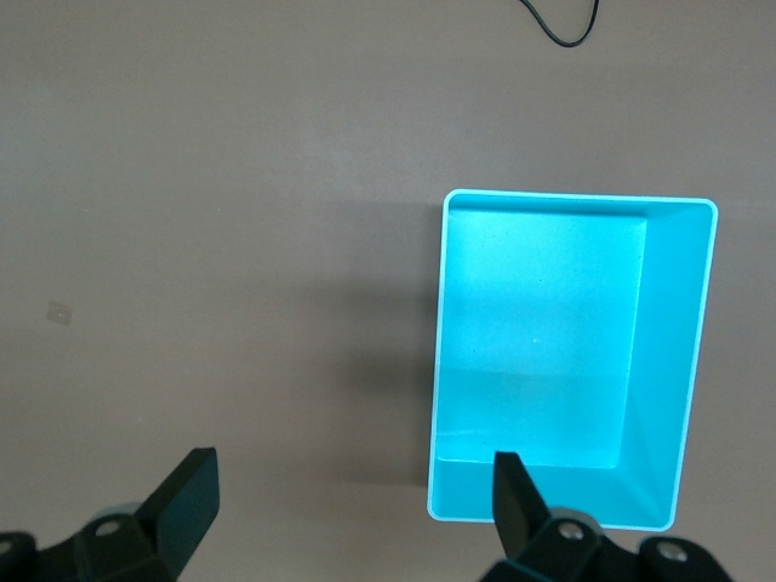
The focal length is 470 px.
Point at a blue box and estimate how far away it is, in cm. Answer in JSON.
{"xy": [572, 294], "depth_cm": 52.5}
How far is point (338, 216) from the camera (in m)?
0.52
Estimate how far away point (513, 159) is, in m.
0.51
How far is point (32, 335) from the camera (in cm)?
55.2
